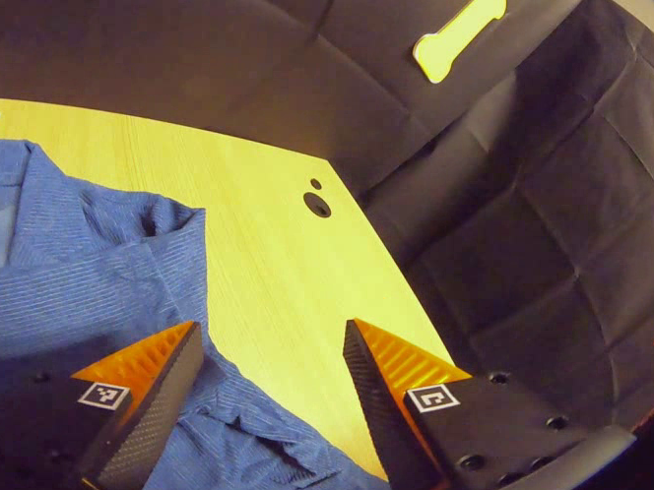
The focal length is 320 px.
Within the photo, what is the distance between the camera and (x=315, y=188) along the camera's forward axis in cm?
51.1

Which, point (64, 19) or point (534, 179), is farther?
point (534, 179)

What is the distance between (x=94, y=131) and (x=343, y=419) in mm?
434

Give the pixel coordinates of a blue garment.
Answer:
[36,291]

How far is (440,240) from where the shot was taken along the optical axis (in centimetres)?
90.9

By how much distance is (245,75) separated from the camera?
323 millimetres

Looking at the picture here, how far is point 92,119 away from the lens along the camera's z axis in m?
0.26

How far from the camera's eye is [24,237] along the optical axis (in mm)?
150

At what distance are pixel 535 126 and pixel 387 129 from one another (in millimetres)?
477

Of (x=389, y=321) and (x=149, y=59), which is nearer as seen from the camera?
(x=149, y=59)

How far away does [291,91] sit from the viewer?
1.268 ft

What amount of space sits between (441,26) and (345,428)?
631 mm

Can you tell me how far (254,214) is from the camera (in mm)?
371

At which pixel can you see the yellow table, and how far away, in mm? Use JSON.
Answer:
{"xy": [273, 252], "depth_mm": 352}

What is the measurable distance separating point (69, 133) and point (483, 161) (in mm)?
907

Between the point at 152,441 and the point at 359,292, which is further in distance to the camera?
the point at 359,292

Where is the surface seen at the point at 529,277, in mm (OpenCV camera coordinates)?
(605, 122, 793)

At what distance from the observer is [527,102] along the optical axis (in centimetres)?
65.8

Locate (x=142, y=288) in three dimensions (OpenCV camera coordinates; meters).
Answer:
(-0.135, 0.040, 0.203)
